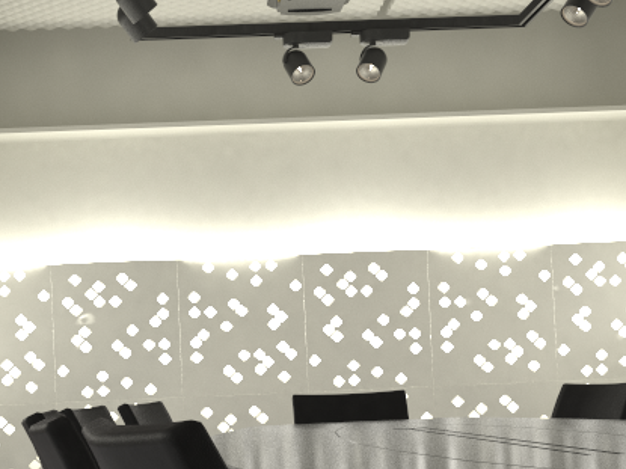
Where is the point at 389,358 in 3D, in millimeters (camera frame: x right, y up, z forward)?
(364, -589, 6385)

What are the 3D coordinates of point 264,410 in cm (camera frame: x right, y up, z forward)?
(-23, -83, 626)

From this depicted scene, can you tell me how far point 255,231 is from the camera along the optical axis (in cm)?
651

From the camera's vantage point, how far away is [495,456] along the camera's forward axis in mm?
2192

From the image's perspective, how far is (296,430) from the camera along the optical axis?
3872 millimetres

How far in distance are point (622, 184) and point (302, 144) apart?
1579 mm

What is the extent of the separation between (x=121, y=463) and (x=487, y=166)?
544 cm

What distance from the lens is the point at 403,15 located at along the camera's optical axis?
265 inches

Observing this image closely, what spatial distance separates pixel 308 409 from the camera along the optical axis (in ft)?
15.8

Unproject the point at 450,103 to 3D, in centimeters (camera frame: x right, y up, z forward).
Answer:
(66, 63, 670)

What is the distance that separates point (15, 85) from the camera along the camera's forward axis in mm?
6463

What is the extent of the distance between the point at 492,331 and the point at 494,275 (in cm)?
27

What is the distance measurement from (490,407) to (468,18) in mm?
2118

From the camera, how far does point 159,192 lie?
6481mm

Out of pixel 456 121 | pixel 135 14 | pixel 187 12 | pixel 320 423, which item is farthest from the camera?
pixel 456 121

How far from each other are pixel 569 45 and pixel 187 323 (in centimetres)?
232

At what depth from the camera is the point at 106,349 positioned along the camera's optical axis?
623 centimetres

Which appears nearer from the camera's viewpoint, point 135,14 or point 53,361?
point 135,14

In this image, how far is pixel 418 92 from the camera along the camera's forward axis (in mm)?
6684

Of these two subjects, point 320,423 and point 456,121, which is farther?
point 456,121

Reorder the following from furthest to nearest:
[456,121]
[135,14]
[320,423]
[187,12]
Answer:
[456,121] → [187,12] → [320,423] → [135,14]

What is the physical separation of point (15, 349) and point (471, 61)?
2617 millimetres
